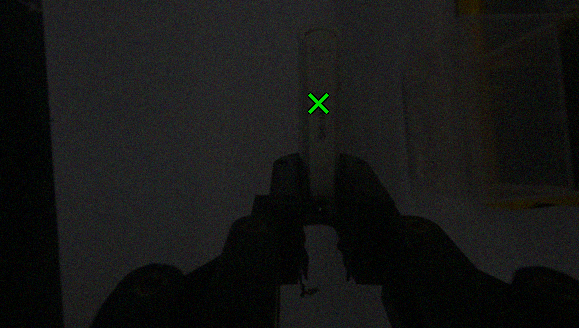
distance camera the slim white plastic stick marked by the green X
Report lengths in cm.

About 8.3 cm from the camera.

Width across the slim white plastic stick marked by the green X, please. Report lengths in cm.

The slim white plastic stick marked by the green X: about 1.1 cm.

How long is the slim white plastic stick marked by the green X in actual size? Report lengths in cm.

5.2 cm, roughly.

